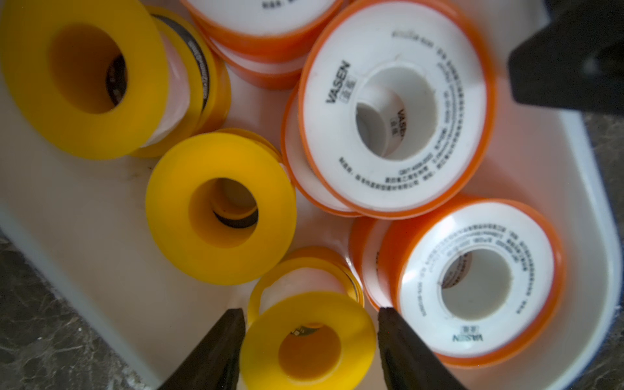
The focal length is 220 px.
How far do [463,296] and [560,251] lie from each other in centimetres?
4.0

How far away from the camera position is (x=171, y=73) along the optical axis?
0.260 feet

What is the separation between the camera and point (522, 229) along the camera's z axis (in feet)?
0.288

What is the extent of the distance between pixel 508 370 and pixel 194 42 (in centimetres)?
19.4

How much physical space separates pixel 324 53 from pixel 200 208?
0.243ft

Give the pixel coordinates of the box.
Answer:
(84, 243)

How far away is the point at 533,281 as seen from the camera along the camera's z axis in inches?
3.57

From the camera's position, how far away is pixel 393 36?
0.073m

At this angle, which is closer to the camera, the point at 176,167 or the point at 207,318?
the point at 176,167

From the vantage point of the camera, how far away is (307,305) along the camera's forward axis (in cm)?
8.4

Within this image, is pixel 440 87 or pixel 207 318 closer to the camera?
pixel 440 87

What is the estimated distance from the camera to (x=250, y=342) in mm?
82

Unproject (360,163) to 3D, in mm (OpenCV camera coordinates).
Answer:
(19, -11, 81)

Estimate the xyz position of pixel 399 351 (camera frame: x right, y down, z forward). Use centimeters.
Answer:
(3.0, 4.9, 7.2)

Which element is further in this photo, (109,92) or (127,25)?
(109,92)

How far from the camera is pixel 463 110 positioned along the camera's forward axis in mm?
79

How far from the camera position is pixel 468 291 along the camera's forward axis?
10.3 cm

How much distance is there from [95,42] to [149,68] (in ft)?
0.095
